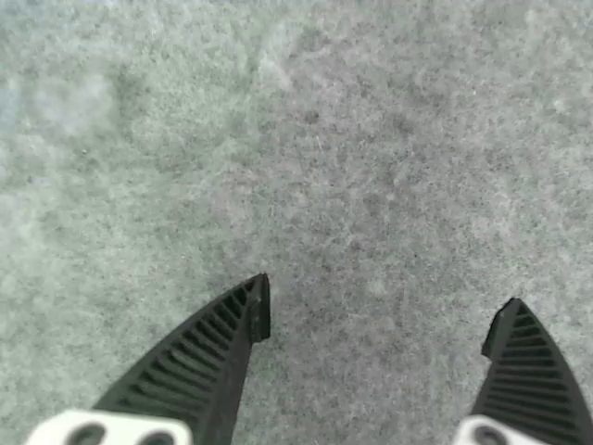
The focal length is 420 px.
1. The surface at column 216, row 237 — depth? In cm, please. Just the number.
13.2
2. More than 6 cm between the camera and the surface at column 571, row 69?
Yes.
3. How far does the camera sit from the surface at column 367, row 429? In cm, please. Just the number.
13.3
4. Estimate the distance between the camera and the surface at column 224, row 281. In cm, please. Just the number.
13.1
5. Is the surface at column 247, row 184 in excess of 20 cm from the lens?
No.
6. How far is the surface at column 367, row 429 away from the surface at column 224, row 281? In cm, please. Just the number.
6.5
